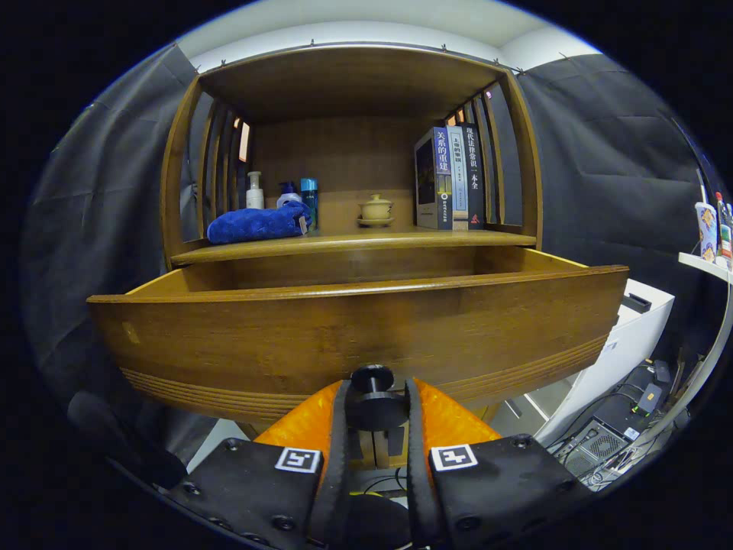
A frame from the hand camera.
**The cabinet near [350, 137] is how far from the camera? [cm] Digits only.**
60.3

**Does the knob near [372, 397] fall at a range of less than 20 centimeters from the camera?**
Yes.

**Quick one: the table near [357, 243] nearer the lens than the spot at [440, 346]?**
No.

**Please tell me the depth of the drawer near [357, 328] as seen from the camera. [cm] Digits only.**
15.5

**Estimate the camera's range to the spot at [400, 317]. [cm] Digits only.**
15.6

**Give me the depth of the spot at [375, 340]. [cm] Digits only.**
15.8

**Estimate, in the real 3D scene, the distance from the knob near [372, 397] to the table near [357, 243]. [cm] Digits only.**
22.5

